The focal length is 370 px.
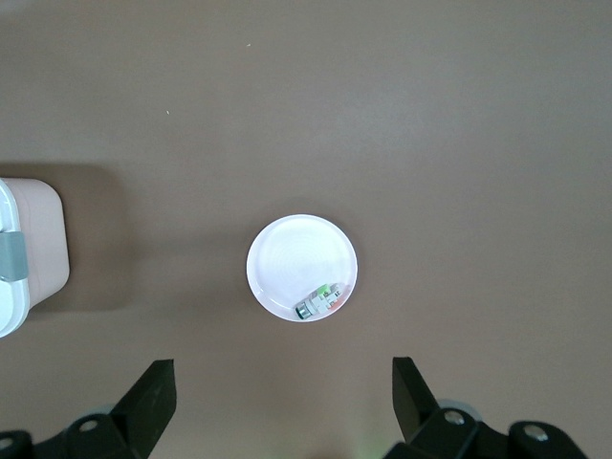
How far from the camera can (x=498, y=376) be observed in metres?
0.66

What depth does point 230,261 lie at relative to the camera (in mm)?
631

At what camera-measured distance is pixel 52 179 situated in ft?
2.01

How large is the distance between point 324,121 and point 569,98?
0.39 m

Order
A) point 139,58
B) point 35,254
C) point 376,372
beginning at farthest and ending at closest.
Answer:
point 376,372 → point 139,58 → point 35,254

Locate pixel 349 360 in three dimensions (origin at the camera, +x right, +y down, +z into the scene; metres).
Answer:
(0.074, 0.229, 0.657)

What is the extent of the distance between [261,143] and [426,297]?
381mm

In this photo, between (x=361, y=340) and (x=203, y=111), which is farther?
(x=361, y=340)

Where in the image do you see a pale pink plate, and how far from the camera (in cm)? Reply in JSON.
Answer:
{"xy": [296, 251], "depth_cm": 62.5}

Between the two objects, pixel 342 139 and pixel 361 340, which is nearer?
pixel 342 139

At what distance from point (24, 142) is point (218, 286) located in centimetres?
39.6

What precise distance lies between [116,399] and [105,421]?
2.276 feet

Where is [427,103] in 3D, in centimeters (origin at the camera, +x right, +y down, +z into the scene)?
(18.9, -20.1, 58.2)

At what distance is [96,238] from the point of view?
2.062 ft

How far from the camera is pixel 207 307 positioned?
64.5 centimetres

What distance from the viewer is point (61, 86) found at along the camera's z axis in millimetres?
588

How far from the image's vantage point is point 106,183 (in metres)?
0.61

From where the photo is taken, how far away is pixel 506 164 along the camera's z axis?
595 mm
